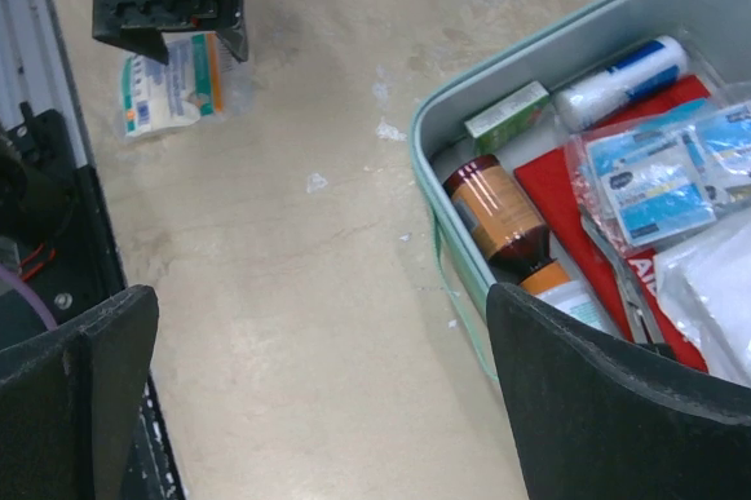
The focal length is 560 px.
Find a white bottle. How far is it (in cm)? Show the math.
Position in the image: (649, 69)
Opposite edges: (612, 65), (632, 101)
Size in the image = sqrt((632 - 612)^2 + (101 - 65)^2) = 41 px
Physical size ≈ 2.8 cm
Depth = focal length * physical size / size in the image = 560 * 2.8 / 41 = 38.2 cm
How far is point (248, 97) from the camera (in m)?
0.485
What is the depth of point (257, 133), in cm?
47.4
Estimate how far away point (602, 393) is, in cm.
8.8
